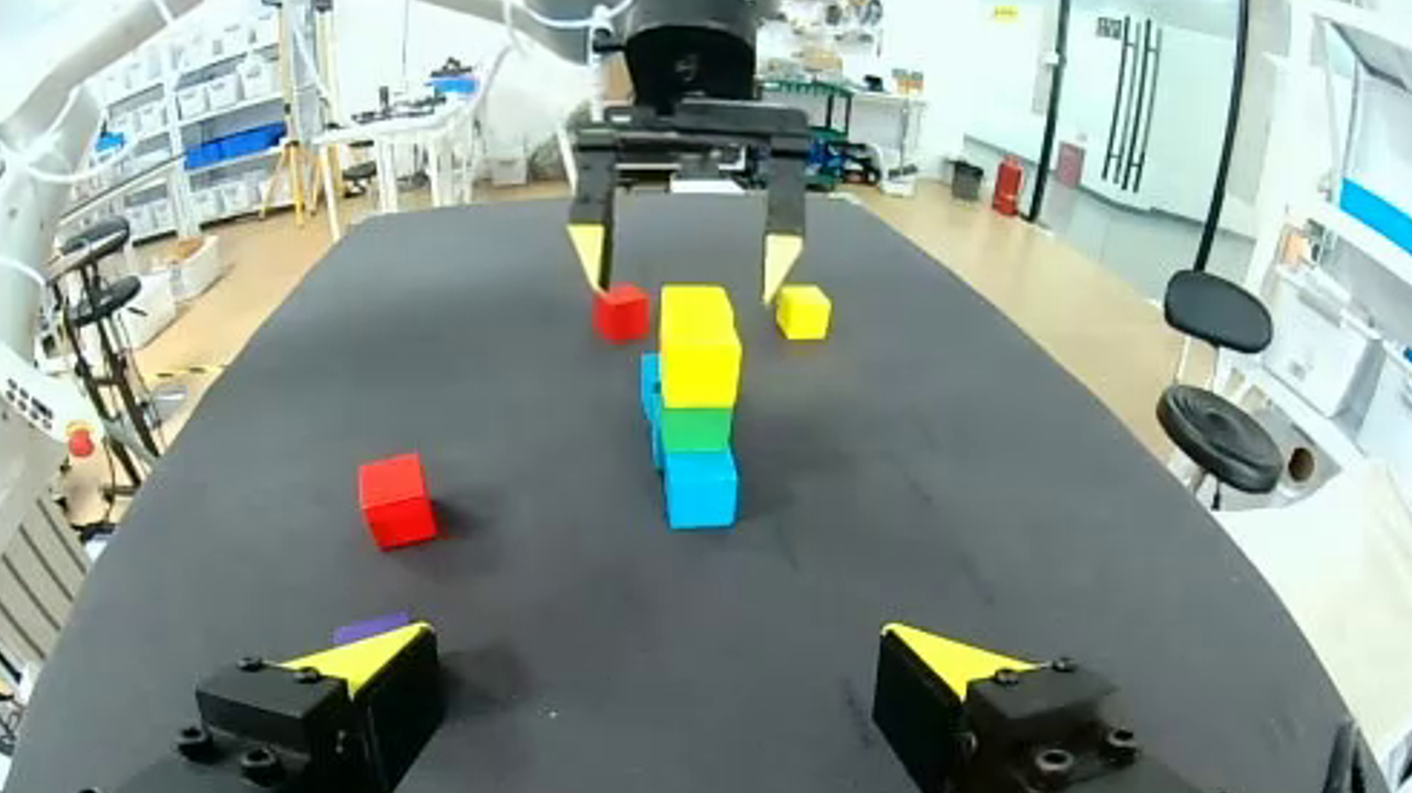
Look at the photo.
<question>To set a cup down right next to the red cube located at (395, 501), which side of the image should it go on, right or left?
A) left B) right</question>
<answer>A) left</answer>
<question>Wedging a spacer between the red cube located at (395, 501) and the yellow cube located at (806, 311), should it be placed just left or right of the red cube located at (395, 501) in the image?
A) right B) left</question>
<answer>A) right</answer>
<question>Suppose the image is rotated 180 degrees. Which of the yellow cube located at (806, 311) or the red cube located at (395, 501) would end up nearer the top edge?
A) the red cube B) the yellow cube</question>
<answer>A) the red cube</answer>
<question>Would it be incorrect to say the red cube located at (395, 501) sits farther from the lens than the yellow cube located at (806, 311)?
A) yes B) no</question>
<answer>A) yes</answer>
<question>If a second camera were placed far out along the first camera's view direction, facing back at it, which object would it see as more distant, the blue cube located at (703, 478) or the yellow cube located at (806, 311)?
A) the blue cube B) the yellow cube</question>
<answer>A) the blue cube</answer>
